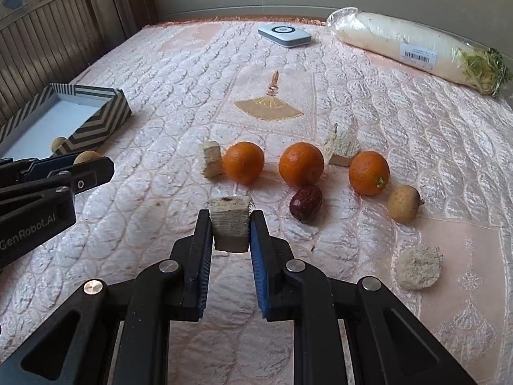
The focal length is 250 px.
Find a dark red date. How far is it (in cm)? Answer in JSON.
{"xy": [305, 203], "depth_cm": 15.5}
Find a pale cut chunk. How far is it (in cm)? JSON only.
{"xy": [230, 224], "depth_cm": 11.2}
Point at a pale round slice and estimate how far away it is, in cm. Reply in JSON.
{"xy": [419, 266], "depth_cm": 10.4}
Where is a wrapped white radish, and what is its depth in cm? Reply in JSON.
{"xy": [409, 47], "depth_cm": 26.1}
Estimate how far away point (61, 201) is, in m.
0.096
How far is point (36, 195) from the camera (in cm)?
9.0
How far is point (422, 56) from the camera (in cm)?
25.4
